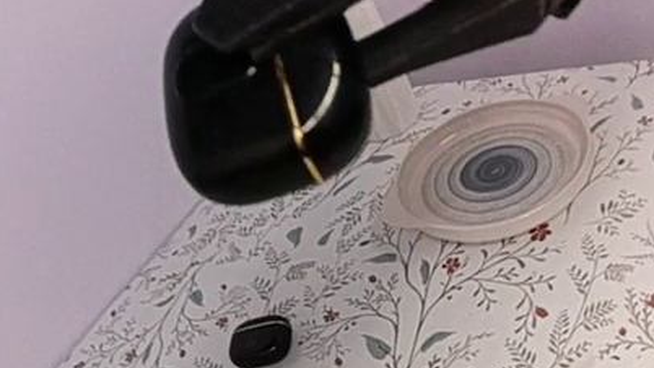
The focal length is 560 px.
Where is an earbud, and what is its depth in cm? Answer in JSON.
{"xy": [265, 129], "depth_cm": 10.5}
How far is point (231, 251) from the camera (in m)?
0.591
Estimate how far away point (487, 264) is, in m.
0.406
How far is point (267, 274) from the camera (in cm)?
53.0
